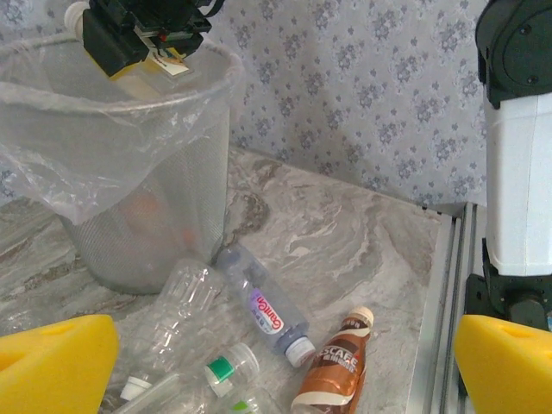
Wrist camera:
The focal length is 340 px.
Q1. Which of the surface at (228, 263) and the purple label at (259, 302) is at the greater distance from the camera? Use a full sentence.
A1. Ranking the surface at (228, 263) and the purple label at (259, 302) by depth, the farther comes out as the surface at (228, 263).

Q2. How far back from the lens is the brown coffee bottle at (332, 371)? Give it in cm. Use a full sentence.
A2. The brown coffee bottle at (332, 371) appears at a camera distance of 34.1 centimeters.

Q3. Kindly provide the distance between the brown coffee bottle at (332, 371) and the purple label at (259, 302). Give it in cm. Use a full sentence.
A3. Between the brown coffee bottle at (332, 371) and the purple label at (259, 302), the distance is 11.3 centimeters.

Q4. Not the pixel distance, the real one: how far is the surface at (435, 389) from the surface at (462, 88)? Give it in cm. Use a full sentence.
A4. A straight line from the surface at (435, 389) to the surface at (462, 88) would be 48.9 centimeters long.

